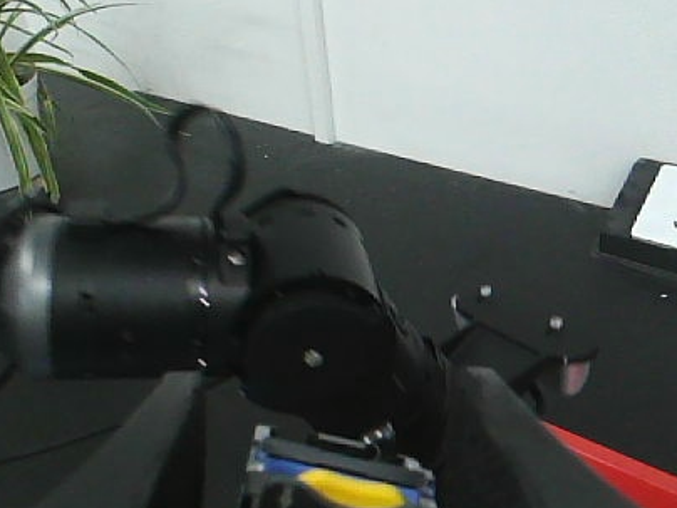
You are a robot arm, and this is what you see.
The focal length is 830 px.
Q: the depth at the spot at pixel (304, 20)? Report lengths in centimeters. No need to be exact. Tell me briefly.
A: It's roughly 108 centimeters from the lens.
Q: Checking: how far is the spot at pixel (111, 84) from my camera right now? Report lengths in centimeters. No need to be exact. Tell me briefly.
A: 123 centimeters, roughly.
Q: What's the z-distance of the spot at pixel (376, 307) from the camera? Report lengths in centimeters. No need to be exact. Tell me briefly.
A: I'd estimate 28 centimeters.
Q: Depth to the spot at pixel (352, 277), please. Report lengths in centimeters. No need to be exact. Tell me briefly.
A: Estimated at 28 centimeters.
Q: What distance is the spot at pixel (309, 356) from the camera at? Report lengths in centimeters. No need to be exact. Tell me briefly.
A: Estimated at 28 centimeters.
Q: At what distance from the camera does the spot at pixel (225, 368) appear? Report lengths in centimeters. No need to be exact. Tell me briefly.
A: Estimated at 28 centimeters.
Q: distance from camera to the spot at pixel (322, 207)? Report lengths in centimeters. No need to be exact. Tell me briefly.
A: Estimated at 31 centimeters.
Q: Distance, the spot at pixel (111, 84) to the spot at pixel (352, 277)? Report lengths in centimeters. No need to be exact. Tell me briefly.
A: 105 centimeters or so.
